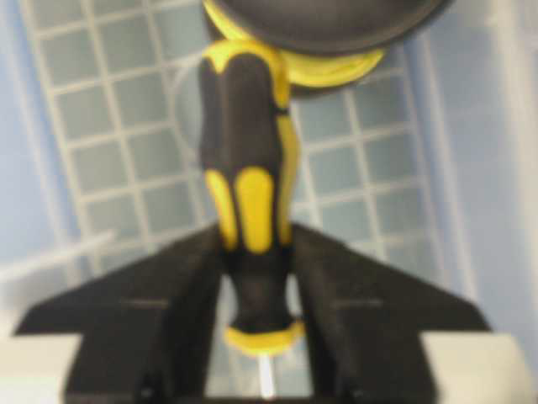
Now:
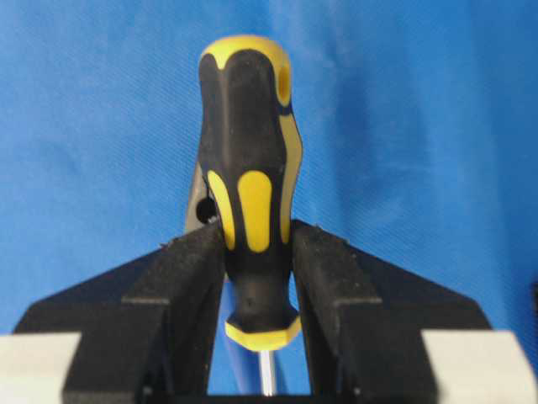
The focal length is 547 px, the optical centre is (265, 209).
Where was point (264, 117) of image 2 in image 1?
moved
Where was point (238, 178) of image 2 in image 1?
moved
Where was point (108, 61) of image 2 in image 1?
out of view
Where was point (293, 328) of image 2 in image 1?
moved
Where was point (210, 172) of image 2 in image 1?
moved
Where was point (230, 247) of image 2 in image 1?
moved
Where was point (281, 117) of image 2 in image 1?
moved
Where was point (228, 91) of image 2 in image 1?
moved
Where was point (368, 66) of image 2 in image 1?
out of view
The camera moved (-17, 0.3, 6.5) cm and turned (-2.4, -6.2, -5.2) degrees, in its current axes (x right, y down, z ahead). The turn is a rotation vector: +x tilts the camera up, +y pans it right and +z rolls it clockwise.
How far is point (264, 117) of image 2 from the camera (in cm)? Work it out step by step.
In image 1: it moved, so can't triangulate
Depth ≈ 12.3 cm
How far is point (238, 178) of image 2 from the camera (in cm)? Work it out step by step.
In image 1: it moved, so can't triangulate
Depth ≈ 12.6 cm
